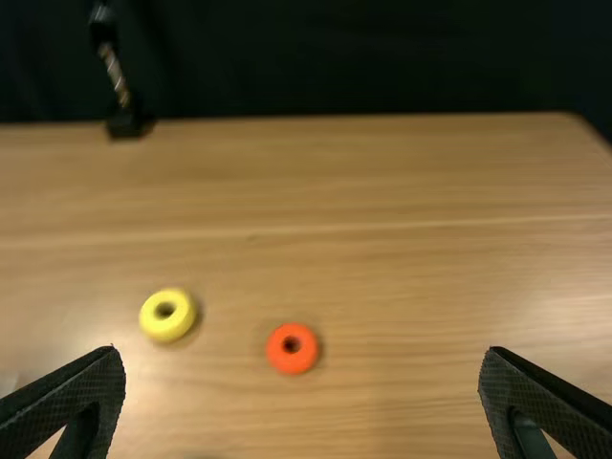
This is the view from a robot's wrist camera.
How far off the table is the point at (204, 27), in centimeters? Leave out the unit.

10.6

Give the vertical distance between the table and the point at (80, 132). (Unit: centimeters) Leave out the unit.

0.0

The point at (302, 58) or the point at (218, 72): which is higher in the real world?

point at (302, 58)

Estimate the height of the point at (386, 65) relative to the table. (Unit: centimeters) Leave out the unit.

5.0

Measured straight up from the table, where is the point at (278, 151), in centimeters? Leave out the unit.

0.0

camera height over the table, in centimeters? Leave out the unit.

31.7

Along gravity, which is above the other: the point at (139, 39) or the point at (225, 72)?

point at (139, 39)

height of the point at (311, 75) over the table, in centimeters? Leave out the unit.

3.3

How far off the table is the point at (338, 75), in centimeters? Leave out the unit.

3.4

